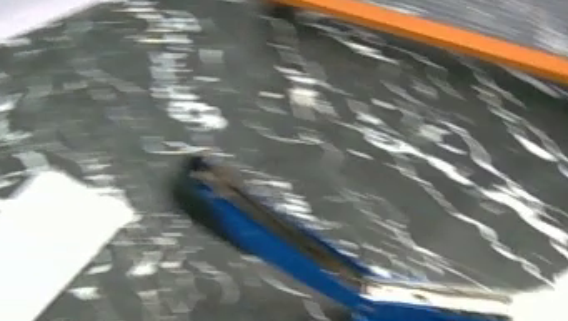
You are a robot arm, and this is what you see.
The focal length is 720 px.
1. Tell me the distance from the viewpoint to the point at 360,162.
54.5 cm
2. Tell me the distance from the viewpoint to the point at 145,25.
65.8 cm
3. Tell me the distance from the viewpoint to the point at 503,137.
56.3 cm
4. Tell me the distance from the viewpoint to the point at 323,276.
41.8 cm
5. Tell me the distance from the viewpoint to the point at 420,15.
65.7 cm
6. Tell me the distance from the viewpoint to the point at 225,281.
47.0 cm
